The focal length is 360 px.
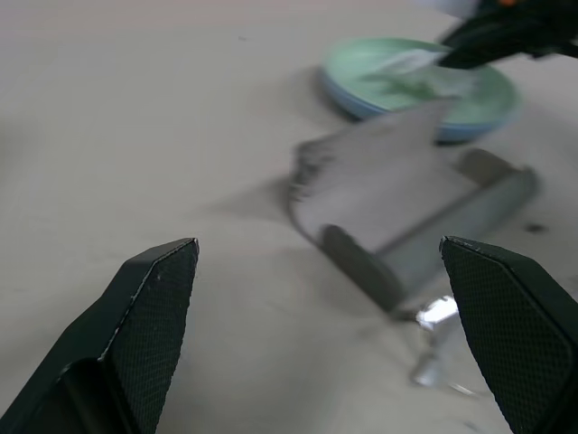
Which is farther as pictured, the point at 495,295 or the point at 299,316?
the point at 299,316

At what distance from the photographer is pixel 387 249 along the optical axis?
210 mm

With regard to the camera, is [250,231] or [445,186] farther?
[445,186]

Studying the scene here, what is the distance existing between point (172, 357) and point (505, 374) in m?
0.072

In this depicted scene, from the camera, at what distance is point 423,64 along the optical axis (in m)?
0.356

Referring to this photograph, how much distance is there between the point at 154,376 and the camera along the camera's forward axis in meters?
0.070

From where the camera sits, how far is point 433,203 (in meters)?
0.251

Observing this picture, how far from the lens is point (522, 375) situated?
67 mm

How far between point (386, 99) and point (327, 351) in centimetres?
26.0

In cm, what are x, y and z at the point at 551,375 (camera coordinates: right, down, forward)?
(4.5, 2.7, 6.0)

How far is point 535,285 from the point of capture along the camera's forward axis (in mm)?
68

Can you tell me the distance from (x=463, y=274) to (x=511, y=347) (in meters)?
0.023

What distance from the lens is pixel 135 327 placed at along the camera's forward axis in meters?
0.064

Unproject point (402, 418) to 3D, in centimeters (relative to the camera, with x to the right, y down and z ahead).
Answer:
(4.7, 8.2, 14.5)

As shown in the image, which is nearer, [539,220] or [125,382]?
[125,382]

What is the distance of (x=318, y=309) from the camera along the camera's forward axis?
0.592 ft

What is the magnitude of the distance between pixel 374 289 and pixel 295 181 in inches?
3.30
